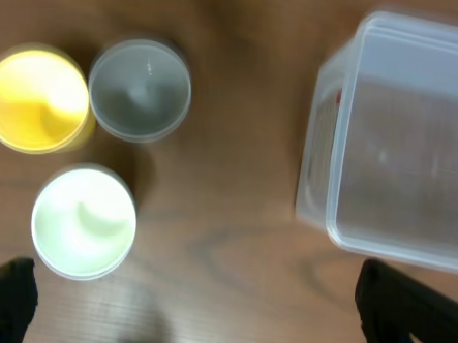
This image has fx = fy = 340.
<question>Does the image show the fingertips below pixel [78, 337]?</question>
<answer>No.</answer>
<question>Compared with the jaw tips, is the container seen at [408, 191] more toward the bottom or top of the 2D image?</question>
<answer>The container seen at [408, 191] is closer to the top edge than the jaw tips.</answer>
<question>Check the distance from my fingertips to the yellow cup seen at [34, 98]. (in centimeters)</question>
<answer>The Euclidean distance from the gripper fingertips to the yellow cup seen at [34, 98] is 24cm.</answer>
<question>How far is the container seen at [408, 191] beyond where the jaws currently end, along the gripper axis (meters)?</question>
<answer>For the fingertips to be even with the container seen at [408, 191], the arm must advance 0.23m.</answer>
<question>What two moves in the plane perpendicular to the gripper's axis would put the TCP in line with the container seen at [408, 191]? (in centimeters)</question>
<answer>In the end effector's frame, pointing the fingers straight at the container seen at [408, 191] calls for a shift of 23cm to the right and 11cm down.</answer>
